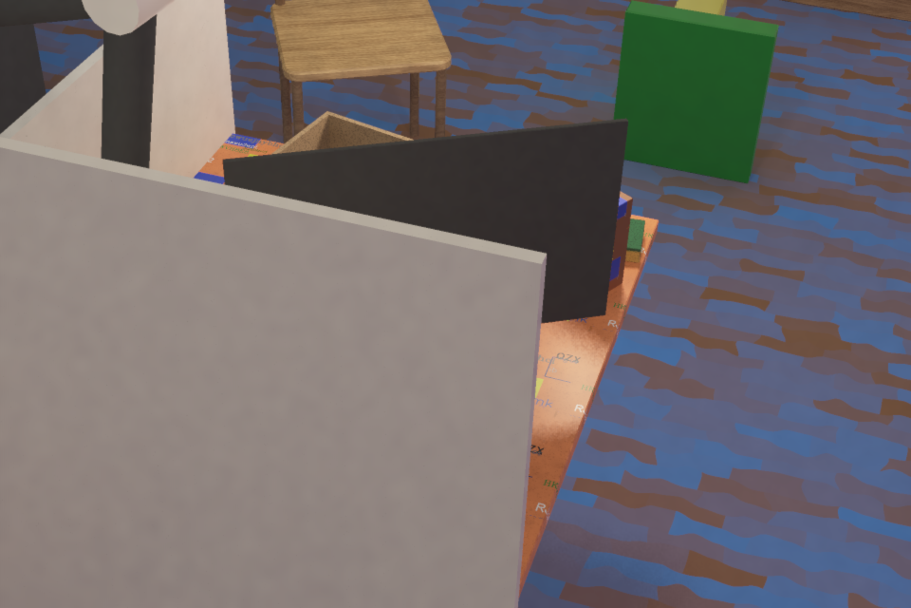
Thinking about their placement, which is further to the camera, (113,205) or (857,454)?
(857,454)

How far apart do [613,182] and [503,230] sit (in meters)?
0.174

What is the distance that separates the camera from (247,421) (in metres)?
1.760

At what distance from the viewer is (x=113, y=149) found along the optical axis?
1950 millimetres

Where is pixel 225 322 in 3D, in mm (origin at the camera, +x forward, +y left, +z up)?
(1667, 277, -22)

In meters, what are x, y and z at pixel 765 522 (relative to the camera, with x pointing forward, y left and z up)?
(2.972, -0.666, -0.468)

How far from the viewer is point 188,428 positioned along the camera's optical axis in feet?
5.926

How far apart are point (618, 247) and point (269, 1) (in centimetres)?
283.9

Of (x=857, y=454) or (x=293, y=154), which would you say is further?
(x=857, y=454)

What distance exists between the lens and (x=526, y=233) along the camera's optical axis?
6.663 feet

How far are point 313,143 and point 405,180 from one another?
613 millimetres

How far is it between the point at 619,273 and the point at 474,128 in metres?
1.898

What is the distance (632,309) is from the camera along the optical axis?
3.538 meters

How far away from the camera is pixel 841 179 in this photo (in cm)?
404.4

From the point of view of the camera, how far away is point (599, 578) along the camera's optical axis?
2.838 meters

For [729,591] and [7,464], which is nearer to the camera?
[7,464]

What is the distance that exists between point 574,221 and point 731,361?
1461 millimetres

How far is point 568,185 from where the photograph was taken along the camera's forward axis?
1.995m

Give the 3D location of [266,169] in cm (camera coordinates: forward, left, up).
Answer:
(186.2, 25.5, 18.1)

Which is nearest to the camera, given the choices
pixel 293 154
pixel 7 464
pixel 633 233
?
pixel 293 154

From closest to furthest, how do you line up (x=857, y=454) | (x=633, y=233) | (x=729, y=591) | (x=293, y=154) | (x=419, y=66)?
(x=293, y=154)
(x=633, y=233)
(x=729, y=591)
(x=857, y=454)
(x=419, y=66)

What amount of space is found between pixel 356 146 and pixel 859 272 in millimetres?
2182

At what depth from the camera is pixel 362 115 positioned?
4.259 metres
